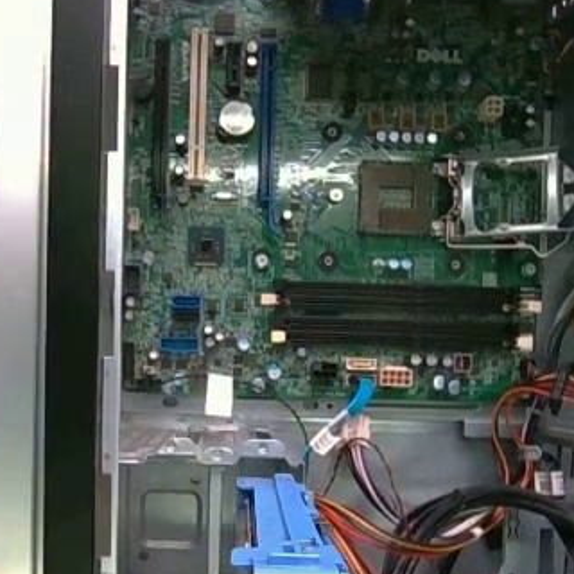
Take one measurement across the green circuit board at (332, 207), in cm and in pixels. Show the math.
Actual size ≈ 22.2 cm
Endpoints: (325, 397), (339, 24)
Size in pixels = √((339 - 325)² + (397 - 24)²) = 373 px
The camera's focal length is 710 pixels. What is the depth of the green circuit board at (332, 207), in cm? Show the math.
Depth = focal length × actual size / size in pixels = 710 × 22.2 / 373 = 42.3 cm
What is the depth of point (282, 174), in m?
0.422
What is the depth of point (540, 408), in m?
0.413
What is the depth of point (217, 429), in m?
0.407
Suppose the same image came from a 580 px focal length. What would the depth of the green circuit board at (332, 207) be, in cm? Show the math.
Depth = focal length × actual size / size in pixels = 580 × 22.2 / 373 = 34.5 cm
